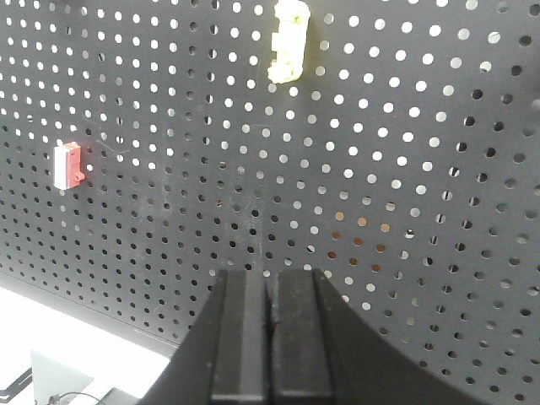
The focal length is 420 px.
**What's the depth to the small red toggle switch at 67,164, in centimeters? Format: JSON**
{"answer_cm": 36.2}

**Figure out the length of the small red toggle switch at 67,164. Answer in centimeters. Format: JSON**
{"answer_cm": 4.0}

